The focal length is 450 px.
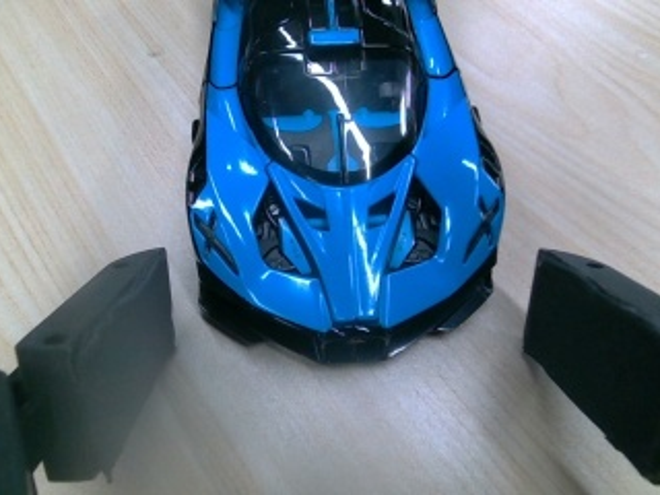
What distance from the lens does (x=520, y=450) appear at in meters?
0.093

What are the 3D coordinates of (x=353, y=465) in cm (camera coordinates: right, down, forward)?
(0.5, 4.4, 9.0)

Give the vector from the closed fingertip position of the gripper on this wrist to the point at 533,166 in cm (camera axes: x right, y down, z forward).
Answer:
(5.4, -2.9, 1.6)

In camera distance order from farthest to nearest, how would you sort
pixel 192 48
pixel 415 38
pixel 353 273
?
pixel 192 48
pixel 415 38
pixel 353 273

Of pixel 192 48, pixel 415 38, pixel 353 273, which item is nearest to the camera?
pixel 353 273

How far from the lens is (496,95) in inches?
5.59

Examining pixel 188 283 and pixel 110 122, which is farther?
pixel 110 122

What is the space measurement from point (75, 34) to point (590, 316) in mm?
175

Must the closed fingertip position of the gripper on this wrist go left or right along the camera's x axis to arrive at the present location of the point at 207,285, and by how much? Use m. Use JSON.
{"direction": "left", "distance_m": 0.030}

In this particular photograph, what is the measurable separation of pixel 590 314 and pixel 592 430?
3.7 centimetres

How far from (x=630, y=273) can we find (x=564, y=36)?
0.297 ft

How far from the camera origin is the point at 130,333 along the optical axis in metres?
0.071

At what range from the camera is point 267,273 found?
9.0cm

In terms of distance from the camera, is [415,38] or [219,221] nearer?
[219,221]

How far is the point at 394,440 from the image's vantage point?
93 millimetres

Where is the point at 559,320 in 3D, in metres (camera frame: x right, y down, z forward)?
(0.040, 0.013, 0.081)

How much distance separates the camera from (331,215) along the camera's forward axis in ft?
0.308

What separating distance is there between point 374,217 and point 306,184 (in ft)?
0.053

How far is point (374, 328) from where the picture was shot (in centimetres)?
8.9

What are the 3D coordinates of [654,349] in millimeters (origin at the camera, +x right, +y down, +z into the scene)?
(44, 14, 63)

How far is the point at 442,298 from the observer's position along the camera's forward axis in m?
0.092

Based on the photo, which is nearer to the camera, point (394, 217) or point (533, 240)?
point (394, 217)

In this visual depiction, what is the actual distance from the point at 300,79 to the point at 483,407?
0.084 metres

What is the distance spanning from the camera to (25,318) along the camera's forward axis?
0.334 ft

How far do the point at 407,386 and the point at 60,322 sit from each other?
0.225ft

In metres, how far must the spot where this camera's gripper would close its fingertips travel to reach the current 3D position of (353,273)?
0.022

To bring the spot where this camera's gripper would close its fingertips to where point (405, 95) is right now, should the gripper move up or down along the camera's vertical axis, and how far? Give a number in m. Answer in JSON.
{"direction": "up", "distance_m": 0.042}
